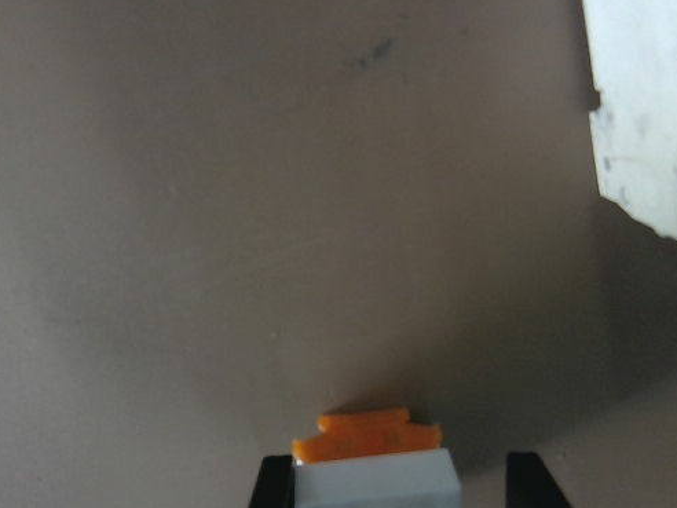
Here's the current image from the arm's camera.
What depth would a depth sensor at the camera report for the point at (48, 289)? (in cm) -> 15.5
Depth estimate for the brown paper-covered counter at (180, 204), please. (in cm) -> 15.1
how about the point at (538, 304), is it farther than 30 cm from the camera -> no
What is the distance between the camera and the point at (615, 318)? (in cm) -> 16.3
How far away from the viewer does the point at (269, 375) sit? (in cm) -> 16.4
